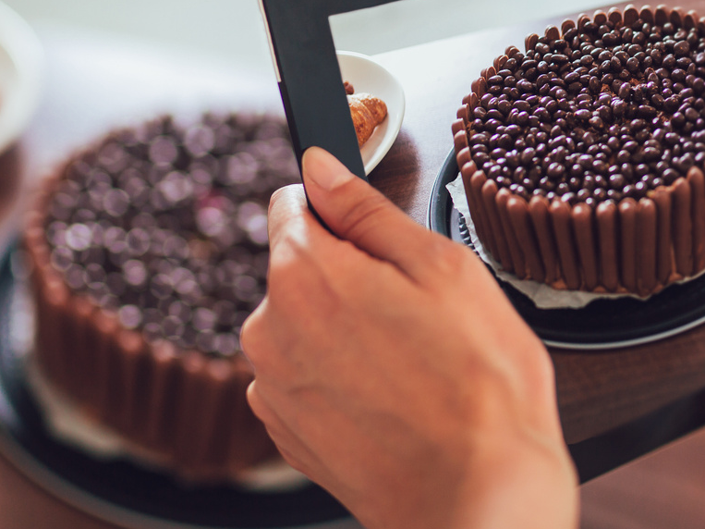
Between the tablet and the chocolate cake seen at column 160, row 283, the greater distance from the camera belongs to the chocolate cake.
